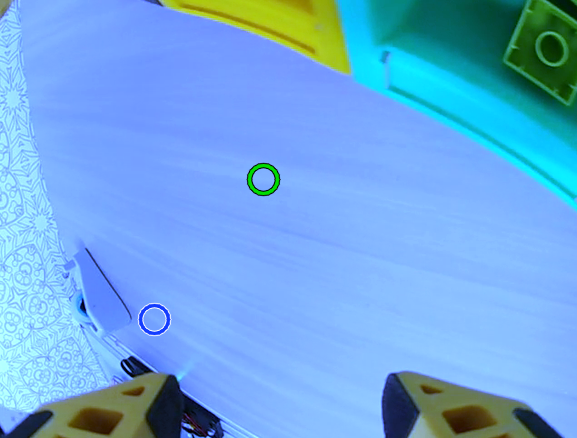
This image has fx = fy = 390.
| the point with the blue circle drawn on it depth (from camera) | 17 in |
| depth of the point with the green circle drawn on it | 9 in |
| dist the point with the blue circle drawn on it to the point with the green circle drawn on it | 11 in |
